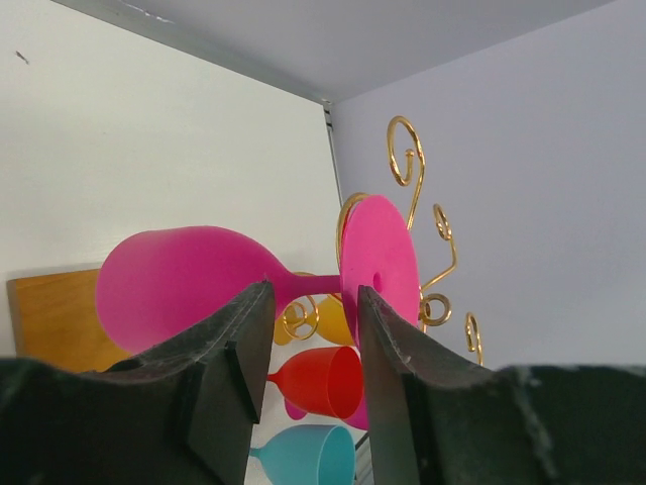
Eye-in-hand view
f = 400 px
I'd like the distance from the camera to the point at x=88, y=191.
(a) 8.9 cm
(b) 88.2 cm
(c) 19.1 cm
(d) 41.1 cm
Answer:
(d)
Estimate how far from the lens the point at x=75, y=191 is.
(a) 40.0 cm
(b) 11.1 cm
(c) 76.1 cm
(d) 21.0 cm
Answer:
(a)
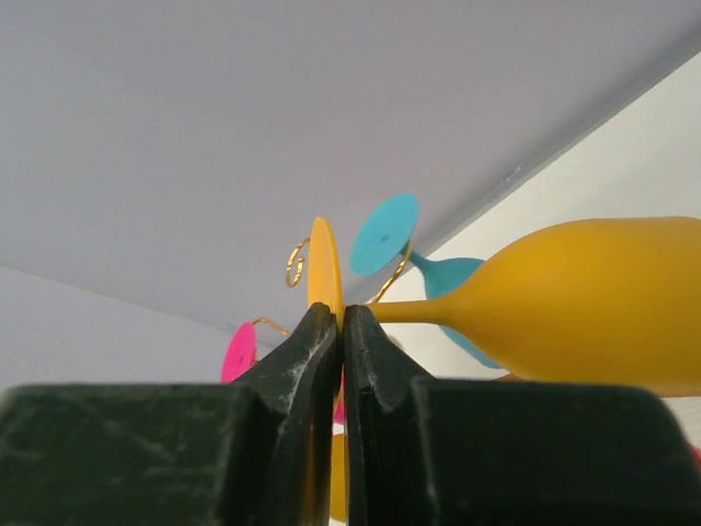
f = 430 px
I'd like the distance from the camera to the point at x=412, y=31.
(a) 52.3 cm
(b) 27.1 cm
Answer:
(a)
Estimate how far from the lens the point at x=535, y=271 is.
(a) 14.8 cm
(b) 7.1 cm
Answer:
(a)
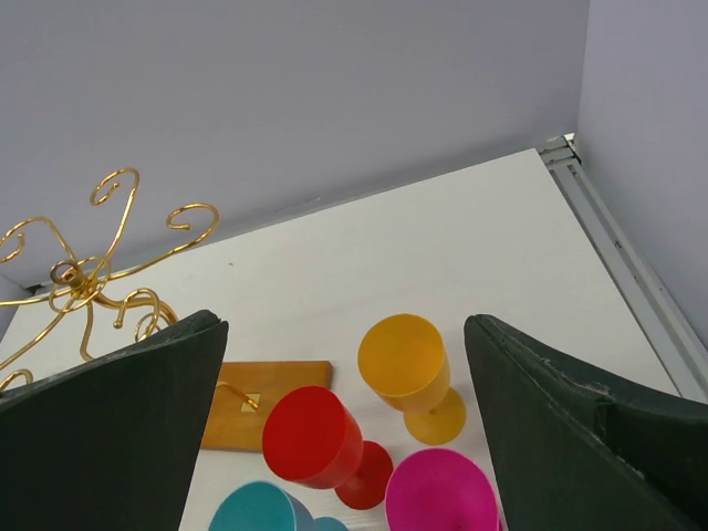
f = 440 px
I'd like the distance from the camera to the point at x=644, y=122.
(a) 24.6 cm
(b) 243.4 cm
(c) 113.3 cm
(d) 52.8 cm
Answer:
(d)
Estimate how far from the lens the point at x=475, y=416 is.
(a) 50.8 cm
(b) 80.4 cm
(c) 127.3 cm
Answer:
(a)
